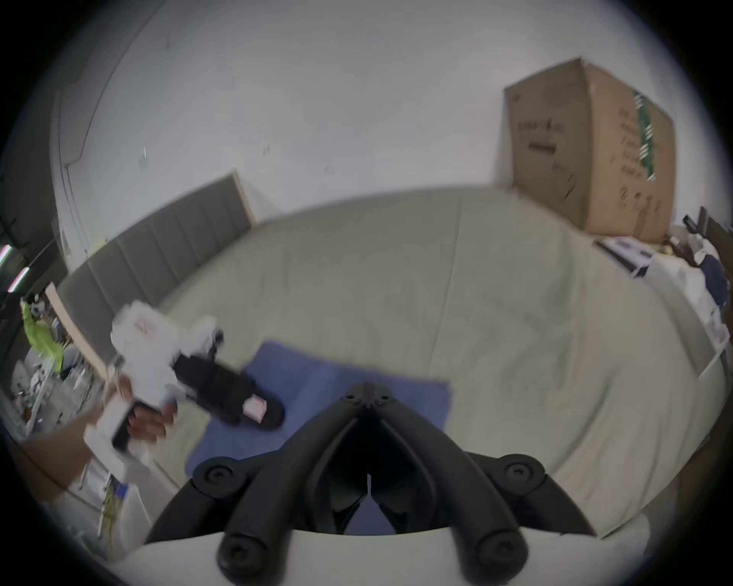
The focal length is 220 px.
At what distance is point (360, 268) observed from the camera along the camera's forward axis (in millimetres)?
443

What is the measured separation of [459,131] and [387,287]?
0.916 meters

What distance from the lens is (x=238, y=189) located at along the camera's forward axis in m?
1.078

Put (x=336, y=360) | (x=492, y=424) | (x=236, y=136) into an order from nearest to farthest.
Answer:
(x=492, y=424) < (x=336, y=360) < (x=236, y=136)

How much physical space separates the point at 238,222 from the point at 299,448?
1352 mm

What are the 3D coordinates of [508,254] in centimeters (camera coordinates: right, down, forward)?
(28.6, -7.8, 37.4)

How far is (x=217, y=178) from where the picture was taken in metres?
1.090

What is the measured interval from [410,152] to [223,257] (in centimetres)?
98.5

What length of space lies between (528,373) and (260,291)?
0.523 metres

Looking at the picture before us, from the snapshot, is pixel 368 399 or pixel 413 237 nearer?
pixel 368 399

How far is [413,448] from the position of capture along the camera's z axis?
2.29 inches

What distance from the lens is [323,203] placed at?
111.4 cm

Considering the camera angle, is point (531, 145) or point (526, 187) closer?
point (531, 145)

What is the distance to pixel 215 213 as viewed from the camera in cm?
92.6

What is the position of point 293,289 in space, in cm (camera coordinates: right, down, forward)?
(-15.4, -0.9, 44.2)

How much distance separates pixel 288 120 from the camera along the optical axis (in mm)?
841

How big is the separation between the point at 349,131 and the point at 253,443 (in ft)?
3.808

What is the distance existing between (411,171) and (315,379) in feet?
3.324

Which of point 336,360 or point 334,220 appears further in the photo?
point 334,220

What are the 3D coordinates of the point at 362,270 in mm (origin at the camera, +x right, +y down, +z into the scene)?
(-8, -47, 440)

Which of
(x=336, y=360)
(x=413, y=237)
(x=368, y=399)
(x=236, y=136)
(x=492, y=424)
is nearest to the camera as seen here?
(x=368, y=399)

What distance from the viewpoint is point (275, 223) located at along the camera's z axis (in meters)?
1.057

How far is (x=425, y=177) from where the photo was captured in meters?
0.936
